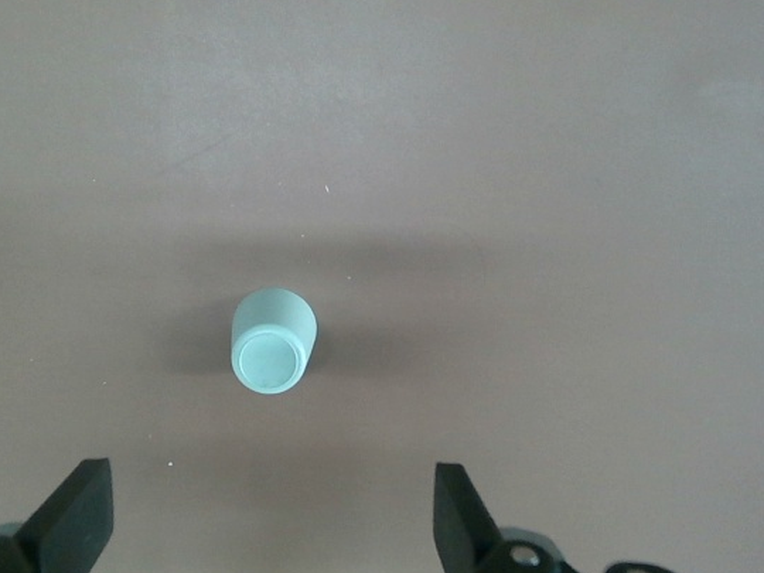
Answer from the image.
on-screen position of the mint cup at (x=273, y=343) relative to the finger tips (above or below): above
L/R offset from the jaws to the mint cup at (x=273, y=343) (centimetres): 2 to the left
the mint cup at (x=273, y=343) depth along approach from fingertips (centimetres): 25
